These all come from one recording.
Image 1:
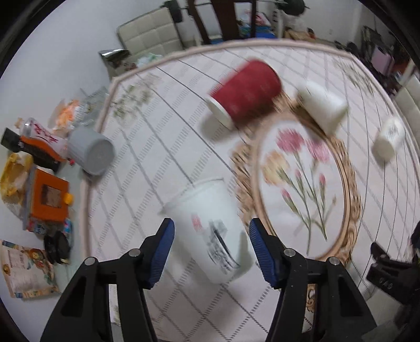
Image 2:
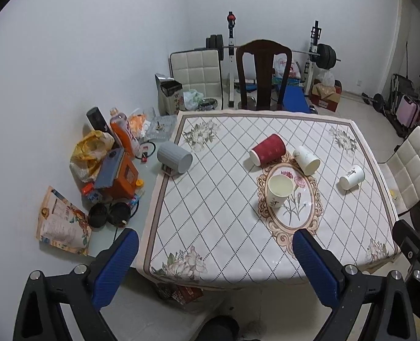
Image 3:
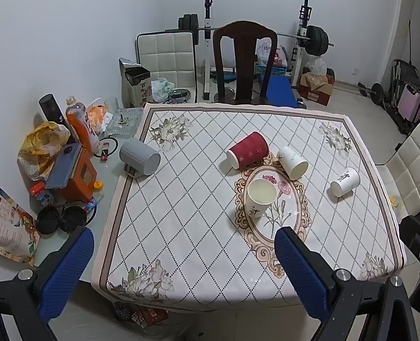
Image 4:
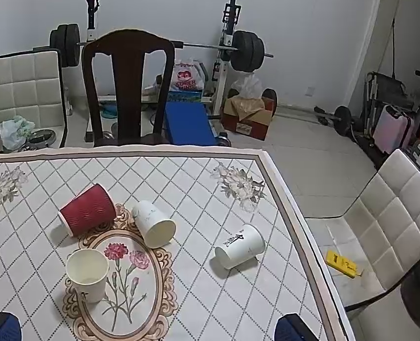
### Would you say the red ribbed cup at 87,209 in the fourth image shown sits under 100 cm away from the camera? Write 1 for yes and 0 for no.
1

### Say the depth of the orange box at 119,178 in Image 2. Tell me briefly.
I'd say 52.8 cm.

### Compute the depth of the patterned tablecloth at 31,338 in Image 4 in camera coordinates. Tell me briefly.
I'd say 40.0 cm.

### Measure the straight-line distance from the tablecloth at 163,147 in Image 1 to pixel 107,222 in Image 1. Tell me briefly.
Somewhere around 17.8 cm.

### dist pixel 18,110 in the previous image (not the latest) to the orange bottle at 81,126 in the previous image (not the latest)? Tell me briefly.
Best guess: 21.4 cm.

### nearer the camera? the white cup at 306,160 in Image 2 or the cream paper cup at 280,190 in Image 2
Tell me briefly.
Should be the cream paper cup.

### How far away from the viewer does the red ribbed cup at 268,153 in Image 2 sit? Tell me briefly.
Its depth is about 59.2 cm.

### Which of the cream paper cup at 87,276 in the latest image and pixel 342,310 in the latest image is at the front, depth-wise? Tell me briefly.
The cream paper cup at 87,276 in the latest image, it seems.

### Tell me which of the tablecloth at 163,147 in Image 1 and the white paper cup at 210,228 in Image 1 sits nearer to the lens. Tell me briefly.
The white paper cup is closer to the camera.

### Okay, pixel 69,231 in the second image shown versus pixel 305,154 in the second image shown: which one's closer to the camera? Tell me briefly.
Looks like pixel 69,231 in the second image shown.

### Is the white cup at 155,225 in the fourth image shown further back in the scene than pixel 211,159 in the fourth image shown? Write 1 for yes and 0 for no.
0

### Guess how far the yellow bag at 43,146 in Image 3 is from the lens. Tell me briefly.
Estimated at 48.6 cm.

